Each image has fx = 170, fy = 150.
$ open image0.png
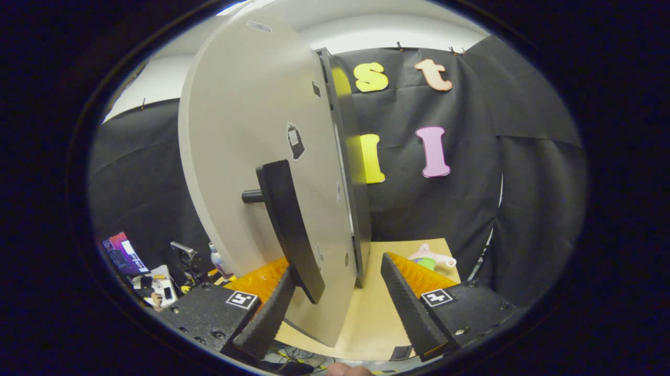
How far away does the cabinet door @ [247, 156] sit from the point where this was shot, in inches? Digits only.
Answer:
4.3
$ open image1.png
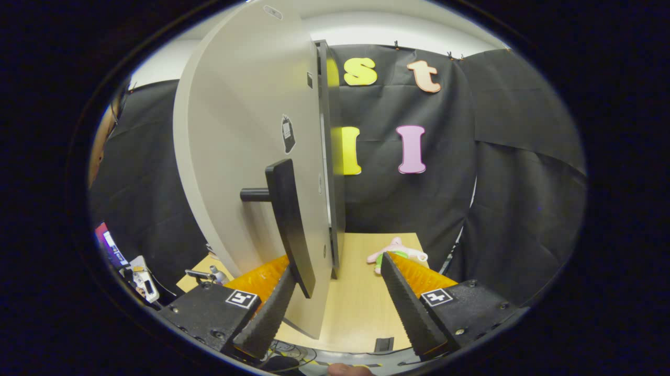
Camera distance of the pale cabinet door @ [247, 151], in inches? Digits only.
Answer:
4.3
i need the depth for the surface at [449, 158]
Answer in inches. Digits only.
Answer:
25.8
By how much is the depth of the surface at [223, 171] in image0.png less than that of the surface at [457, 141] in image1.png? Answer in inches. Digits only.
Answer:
20.8
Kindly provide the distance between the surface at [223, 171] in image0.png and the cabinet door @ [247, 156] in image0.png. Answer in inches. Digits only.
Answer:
1.0
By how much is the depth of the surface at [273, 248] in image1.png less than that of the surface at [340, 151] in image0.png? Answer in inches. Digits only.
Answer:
7.4
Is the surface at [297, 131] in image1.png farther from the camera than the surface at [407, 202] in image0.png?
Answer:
no
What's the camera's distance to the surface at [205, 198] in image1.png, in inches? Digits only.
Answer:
2.8
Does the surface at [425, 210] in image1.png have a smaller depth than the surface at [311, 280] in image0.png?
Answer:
no
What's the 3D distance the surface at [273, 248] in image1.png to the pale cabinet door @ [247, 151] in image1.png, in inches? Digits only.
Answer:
3.9
